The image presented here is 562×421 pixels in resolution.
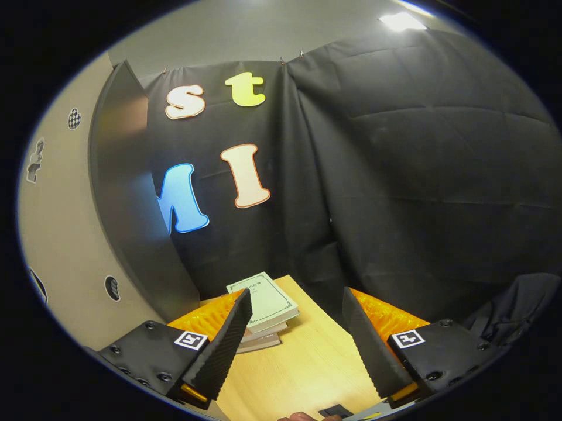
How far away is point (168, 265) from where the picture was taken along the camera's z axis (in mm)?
414

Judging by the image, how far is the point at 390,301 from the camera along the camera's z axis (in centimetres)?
61.0

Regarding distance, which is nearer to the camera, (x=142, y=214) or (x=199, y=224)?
(x=142, y=214)

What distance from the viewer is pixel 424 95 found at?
0.39m

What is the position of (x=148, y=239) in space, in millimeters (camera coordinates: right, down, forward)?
(-306, 72, 346)

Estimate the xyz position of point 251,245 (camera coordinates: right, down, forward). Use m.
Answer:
(-0.136, 0.179, 0.833)

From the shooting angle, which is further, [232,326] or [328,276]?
[328,276]

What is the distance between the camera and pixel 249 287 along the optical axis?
1.885 ft

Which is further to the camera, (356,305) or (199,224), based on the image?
(199,224)

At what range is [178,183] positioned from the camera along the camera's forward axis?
655 mm

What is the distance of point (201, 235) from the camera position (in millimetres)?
727

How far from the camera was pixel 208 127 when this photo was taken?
2.358 feet

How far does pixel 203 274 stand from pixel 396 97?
1143mm

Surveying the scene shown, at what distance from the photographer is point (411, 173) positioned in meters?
0.52

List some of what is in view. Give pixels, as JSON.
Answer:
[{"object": "wooden table", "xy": [301, 362]}]

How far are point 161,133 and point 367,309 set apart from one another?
2.853 feet

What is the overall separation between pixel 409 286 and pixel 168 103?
1.35 metres

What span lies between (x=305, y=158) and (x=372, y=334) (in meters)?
0.84
